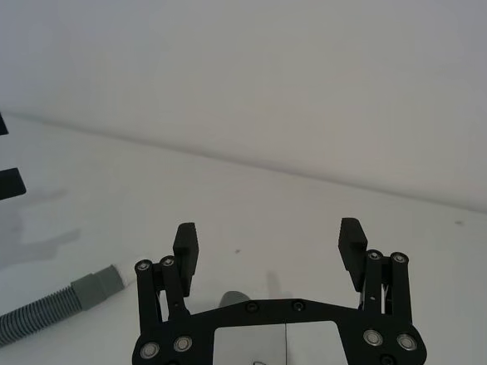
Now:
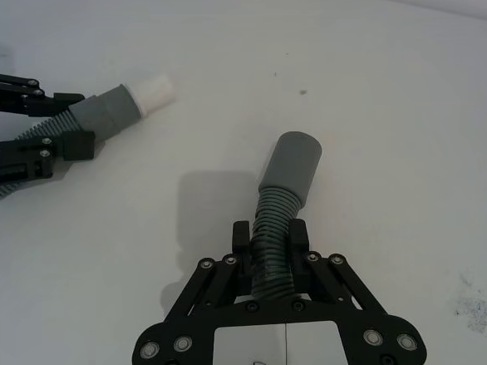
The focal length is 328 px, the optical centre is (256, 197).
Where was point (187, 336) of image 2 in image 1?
on the gripper
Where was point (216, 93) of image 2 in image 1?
hidden
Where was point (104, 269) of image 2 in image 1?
out of view
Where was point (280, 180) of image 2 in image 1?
hidden
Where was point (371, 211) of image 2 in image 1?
hidden
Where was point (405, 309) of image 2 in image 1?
out of view
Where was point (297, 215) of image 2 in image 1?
hidden
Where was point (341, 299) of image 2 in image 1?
on the gripper
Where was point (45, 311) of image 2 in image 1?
out of view
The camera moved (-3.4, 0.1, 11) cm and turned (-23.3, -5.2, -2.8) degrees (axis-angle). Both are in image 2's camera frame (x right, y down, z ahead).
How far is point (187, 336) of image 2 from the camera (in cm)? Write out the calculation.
Same point in image 1: it moves with the camera, so can't triangulate
Estimated depth ≈ 10.6 cm
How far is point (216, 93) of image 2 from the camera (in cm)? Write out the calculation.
Same point in image 1: hidden, so can't triangulate
Estimated depth ≈ 21.8 cm
